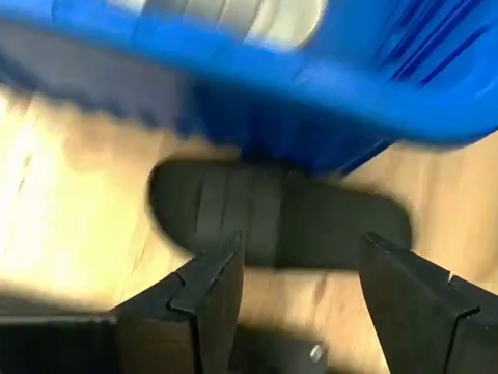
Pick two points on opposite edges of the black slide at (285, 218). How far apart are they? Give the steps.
Physical span ≈ 23.8 cm
Edges: (150, 202), (410, 233)
Span in the image = √((410 − 150)² + (233 − 202)²) = 262 px
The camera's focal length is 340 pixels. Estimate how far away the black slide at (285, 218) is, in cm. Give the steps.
Depth = focal length × physical span / span in the image = 340 × 23.8 / 262 = 30.9 cm
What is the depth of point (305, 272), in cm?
31.7
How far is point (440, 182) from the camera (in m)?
0.34
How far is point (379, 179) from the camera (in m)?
0.34
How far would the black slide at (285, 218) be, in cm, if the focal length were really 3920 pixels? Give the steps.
Depth = focal length × physical span / span in the image = 3920 × 23.8 / 262 = 356.1 cm
